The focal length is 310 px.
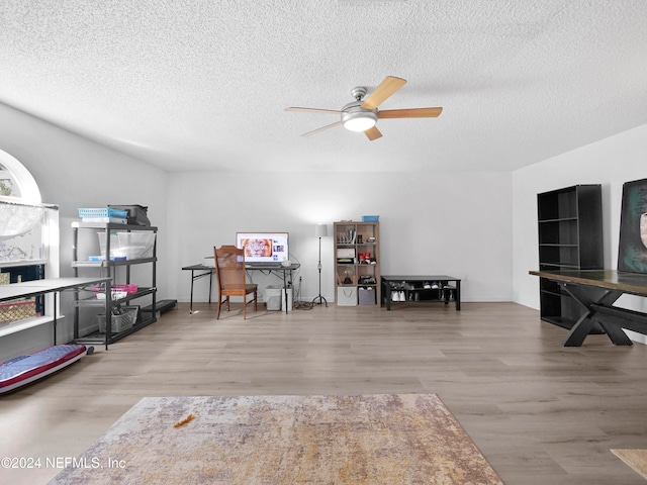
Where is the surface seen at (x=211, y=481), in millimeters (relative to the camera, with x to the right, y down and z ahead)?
(-321, 686, 882)

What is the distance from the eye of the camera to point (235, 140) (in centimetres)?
378

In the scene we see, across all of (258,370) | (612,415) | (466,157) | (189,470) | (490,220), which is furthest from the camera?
(490,220)

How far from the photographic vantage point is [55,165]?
3289 millimetres

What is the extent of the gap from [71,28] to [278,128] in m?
1.86

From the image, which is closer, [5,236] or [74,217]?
[5,236]

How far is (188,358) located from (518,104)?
386 centimetres

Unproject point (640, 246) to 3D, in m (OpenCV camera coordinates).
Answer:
(3.36, 0.04, 3.26)

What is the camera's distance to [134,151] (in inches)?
165

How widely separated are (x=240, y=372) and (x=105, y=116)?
2.77 m

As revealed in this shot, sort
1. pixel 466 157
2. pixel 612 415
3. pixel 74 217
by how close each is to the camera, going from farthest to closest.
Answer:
pixel 466 157, pixel 74 217, pixel 612 415

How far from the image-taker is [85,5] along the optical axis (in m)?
1.59

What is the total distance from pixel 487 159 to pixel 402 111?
300 centimetres

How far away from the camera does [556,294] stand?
13.9 feet

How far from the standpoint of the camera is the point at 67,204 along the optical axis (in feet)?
11.3

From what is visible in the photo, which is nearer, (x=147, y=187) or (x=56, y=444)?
(x=56, y=444)

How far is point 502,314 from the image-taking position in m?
4.55

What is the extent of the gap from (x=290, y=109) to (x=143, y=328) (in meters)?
3.34

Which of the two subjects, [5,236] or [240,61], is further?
[5,236]

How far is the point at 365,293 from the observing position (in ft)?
17.0

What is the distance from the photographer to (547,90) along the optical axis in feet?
8.26

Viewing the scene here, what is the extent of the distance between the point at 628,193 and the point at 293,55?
153 inches

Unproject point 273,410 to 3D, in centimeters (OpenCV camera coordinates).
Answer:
(-21, 71, 130)
